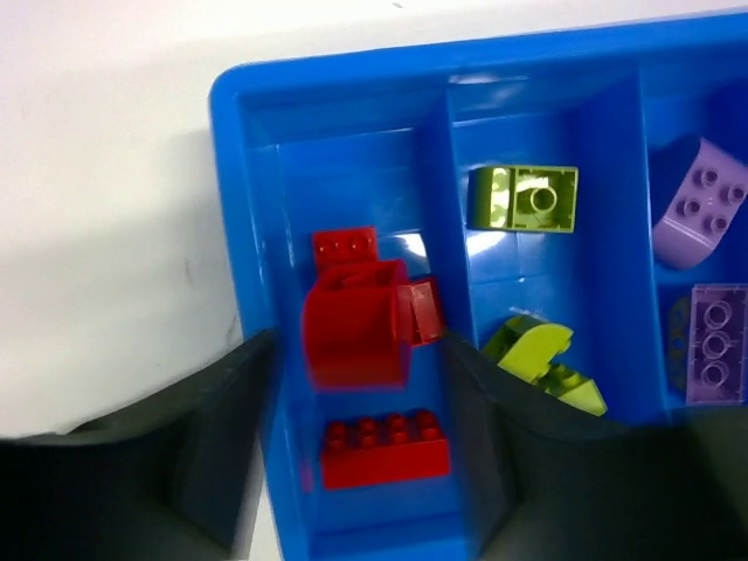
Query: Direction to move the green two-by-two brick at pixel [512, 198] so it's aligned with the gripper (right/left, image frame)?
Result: left
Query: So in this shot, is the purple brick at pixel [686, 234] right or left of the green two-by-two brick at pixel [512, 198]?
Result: right
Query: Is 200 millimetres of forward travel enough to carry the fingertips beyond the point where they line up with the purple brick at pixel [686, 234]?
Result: yes
